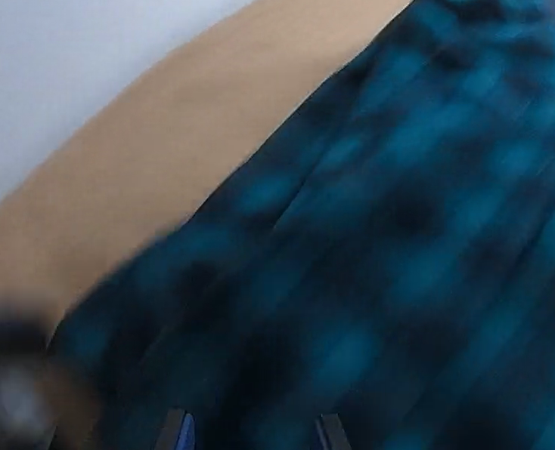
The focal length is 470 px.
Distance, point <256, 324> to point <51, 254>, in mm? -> roughly 178 millimetres
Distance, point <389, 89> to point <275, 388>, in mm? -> roughly 227 millimetres
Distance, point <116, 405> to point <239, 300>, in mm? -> roughly 83 millimetres
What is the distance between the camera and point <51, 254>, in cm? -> roughly 30.9 centimetres
